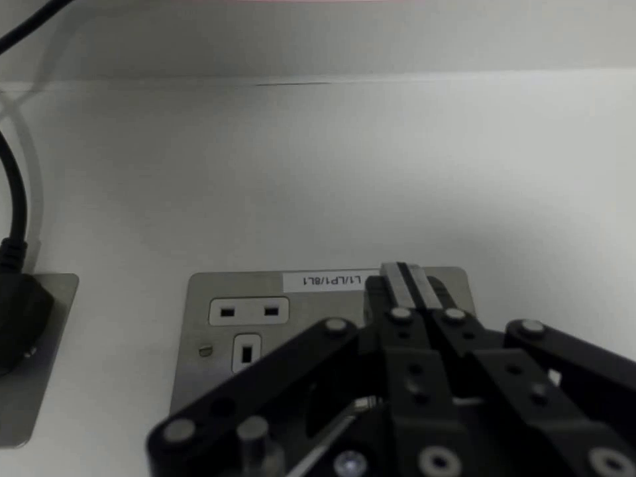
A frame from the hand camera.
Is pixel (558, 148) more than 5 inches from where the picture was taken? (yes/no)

Yes

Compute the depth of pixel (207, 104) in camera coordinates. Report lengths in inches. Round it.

It's 13 inches away.

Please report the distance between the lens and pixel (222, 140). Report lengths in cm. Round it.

30 centimetres, roughly.

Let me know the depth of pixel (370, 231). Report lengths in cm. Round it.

Its depth is about 26 centimetres.

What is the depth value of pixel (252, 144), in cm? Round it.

Its depth is about 30 centimetres.

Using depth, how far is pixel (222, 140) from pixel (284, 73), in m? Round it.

That's roughly 0.08 metres.

